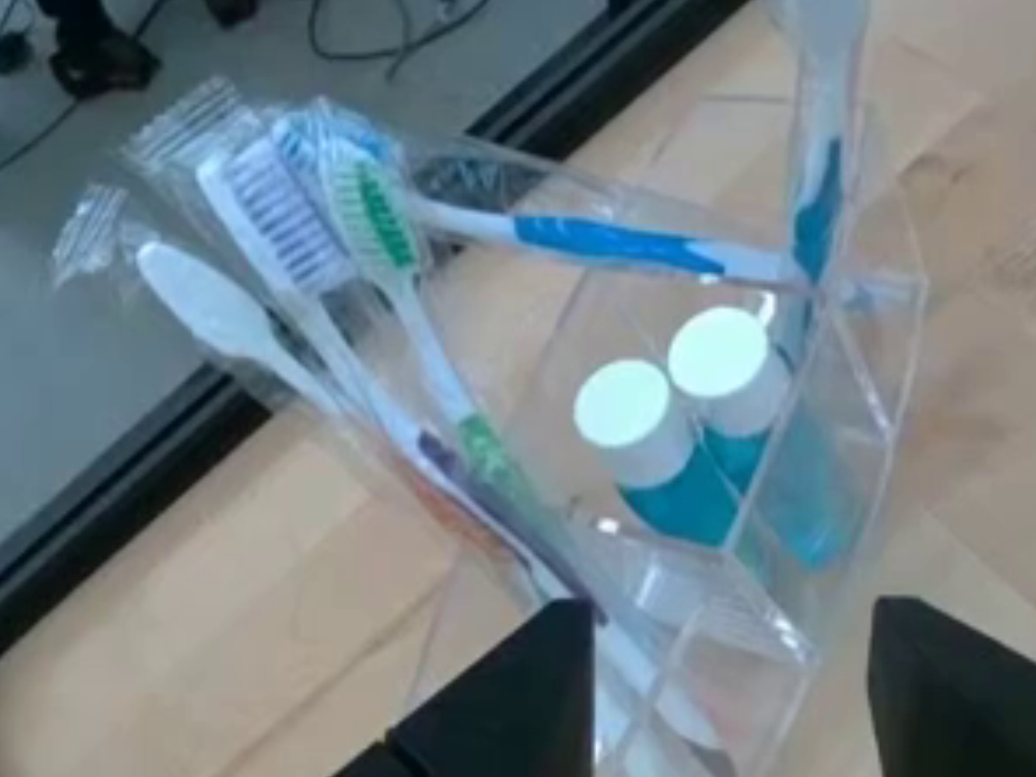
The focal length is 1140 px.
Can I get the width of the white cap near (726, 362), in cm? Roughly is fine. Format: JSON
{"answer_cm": 3}

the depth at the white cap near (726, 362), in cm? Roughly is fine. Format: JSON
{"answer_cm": 24}

